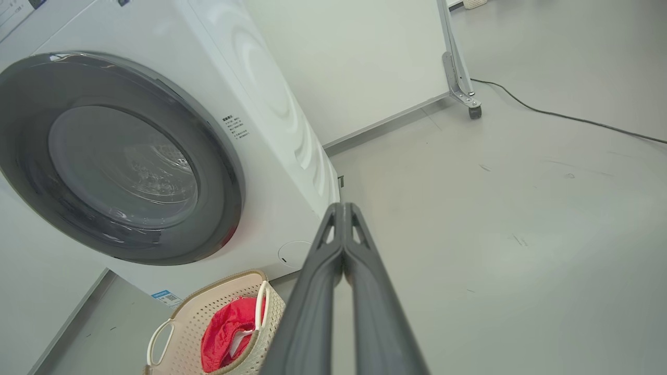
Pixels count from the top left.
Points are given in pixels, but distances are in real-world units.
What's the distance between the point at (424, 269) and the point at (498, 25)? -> 183.4cm
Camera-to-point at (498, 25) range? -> 160.1cm
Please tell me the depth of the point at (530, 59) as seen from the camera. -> 108.3cm
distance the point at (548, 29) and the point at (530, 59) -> 37.0cm
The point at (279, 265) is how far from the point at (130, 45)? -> 53.8cm
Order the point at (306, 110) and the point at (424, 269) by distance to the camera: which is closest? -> The point at (424, 269)
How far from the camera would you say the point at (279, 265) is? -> 66.7cm
